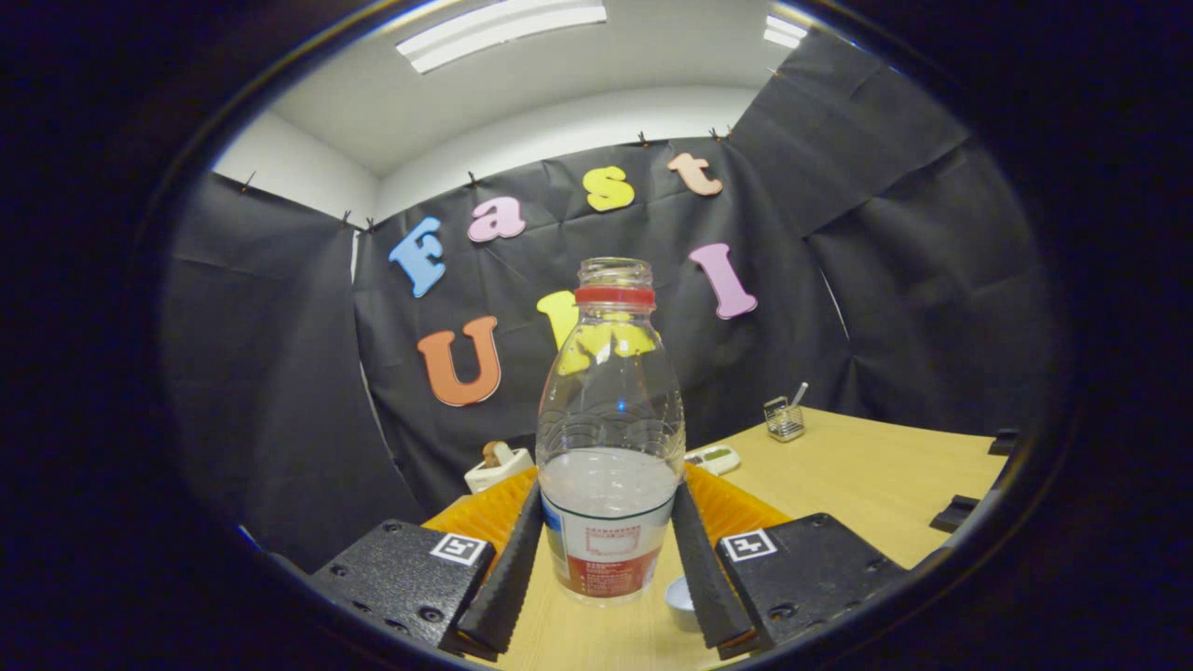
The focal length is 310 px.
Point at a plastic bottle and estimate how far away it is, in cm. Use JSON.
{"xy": [610, 408], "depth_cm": 10.0}
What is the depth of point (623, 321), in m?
0.107
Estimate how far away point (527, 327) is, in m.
0.942
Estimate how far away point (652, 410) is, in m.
0.103
